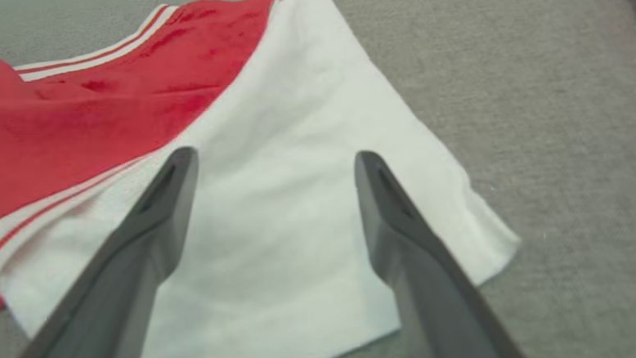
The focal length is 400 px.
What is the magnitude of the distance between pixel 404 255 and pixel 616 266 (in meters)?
0.07

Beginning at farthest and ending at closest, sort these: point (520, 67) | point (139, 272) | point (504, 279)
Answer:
point (520, 67)
point (504, 279)
point (139, 272)

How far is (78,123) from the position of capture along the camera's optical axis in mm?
152

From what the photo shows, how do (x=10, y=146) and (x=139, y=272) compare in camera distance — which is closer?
(x=139, y=272)

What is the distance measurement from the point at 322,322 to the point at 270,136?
0.07 metres

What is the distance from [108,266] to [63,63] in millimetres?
183

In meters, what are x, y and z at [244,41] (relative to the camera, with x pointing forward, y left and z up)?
(0.176, 0.034, 0.063)

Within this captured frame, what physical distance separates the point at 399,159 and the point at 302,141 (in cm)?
3.5

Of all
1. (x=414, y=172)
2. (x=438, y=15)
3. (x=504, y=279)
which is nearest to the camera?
(x=504, y=279)

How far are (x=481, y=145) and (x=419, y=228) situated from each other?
0.07 m

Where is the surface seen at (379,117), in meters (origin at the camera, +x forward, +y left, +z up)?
(0.151, -0.023, 0.023)

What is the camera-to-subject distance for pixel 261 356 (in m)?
0.11

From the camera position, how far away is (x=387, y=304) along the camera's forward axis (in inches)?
4.62

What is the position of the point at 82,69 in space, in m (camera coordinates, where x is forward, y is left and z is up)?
(0.191, 0.120, 0.056)

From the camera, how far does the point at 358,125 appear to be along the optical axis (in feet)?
0.49

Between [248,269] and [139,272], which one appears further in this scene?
[248,269]

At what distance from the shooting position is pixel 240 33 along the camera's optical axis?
177 mm

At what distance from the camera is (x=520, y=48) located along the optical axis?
169 mm

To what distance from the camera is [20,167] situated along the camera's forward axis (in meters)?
0.14

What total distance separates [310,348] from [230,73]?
0.11 meters

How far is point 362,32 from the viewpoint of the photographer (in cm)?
19.1

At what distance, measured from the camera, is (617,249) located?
117 millimetres

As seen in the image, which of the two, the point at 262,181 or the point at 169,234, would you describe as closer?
the point at 169,234
